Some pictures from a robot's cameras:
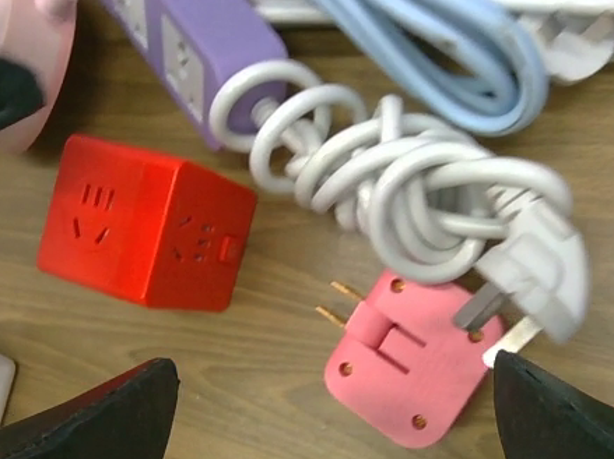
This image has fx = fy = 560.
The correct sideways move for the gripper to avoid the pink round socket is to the right.
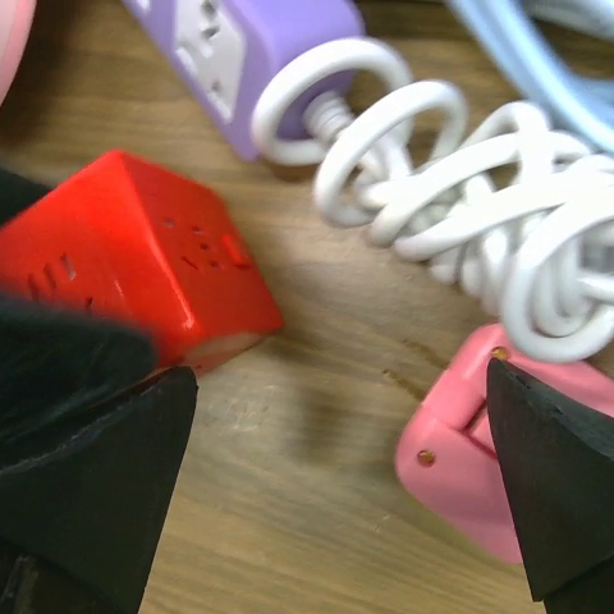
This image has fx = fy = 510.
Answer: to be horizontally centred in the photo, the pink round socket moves left.
